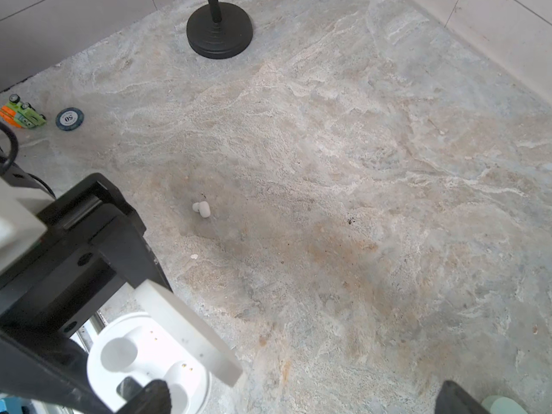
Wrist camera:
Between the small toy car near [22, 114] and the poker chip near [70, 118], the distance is 0.057 meters.
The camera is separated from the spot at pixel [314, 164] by 0.445 meters.
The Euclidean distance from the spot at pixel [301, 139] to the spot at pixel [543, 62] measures 0.420 meters.
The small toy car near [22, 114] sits 0.476 meters from the camera.
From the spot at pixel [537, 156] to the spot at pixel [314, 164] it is 0.351 meters.
